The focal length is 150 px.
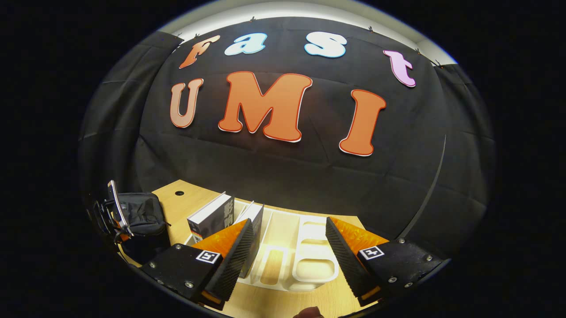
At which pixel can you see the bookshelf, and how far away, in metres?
(309, 269), 0.208 metres

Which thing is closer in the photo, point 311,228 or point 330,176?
point 311,228

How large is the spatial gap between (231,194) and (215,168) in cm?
17.7

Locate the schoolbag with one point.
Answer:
(144, 212)

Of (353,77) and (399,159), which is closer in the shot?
(353,77)

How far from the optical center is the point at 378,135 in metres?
0.462

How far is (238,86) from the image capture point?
47.6 cm

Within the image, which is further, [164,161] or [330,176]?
[164,161]

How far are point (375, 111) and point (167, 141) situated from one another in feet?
3.602

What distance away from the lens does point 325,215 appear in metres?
0.652

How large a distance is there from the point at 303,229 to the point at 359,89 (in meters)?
0.553

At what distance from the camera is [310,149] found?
53.0cm

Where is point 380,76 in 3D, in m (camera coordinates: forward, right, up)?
(0.368, 0.392, 0.400)

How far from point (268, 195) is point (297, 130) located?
37.4 centimetres

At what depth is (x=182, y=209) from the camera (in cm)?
49.1

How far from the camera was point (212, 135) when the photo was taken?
23.09 inches

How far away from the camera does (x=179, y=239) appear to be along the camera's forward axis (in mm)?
313

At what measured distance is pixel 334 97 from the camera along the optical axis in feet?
1.437

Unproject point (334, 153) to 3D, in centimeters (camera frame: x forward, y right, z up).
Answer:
(52.0, 19.4, 4.5)
